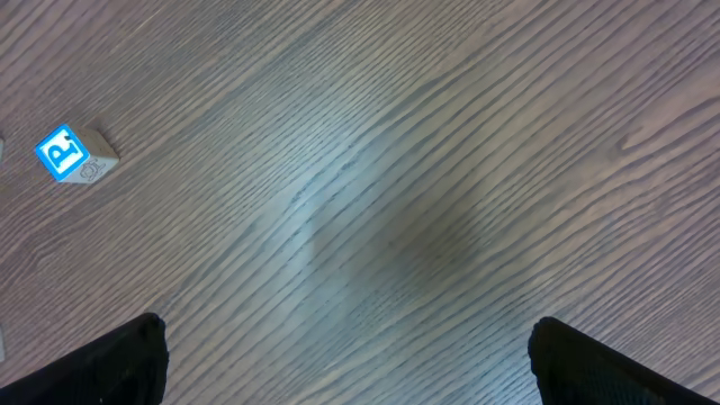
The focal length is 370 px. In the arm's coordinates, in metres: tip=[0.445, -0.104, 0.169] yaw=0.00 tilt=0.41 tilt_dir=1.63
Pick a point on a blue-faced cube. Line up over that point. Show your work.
Blue-faced cube: pixel (75, 153)
Where the gripper would land: (364, 244)
Offset right in the picture ~ -0.198 m
Offset up in the picture ~ 0.065 m
Picture right, in the arm's axes = (cos(yaw), sin(yaw)) = (cos(0.00), sin(0.00)) = (1.000, 0.000)
Picture up, in the arm's axes = (-sin(yaw), cos(yaw)) = (0.000, 1.000)
Move = offset right * picture right + offset up * picture up = -0.198 * (1.000, 0.000) + 0.065 * (0.000, 1.000) = (-0.198, 0.065) m
New position = tip + move = (0.445, -0.104) + (-0.198, 0.065) = (0.247, -0.039) m
Distance to move = sqrt((-0.198)**2 + 0.065**2) = 0.208 m
Lined up before moving (within 0.02 m)? 0.208 >= 0.02, so no
